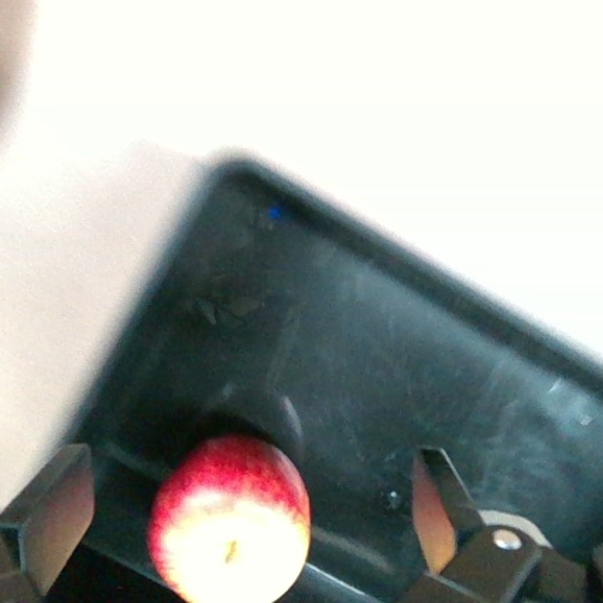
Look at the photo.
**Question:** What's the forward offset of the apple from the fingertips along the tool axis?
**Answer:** 66 millimeters

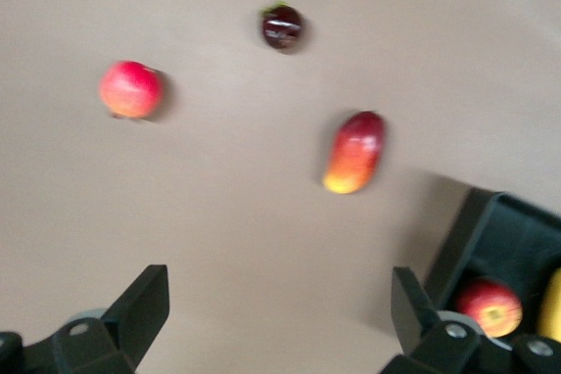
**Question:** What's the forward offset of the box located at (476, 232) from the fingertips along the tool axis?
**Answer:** 280 millimeters

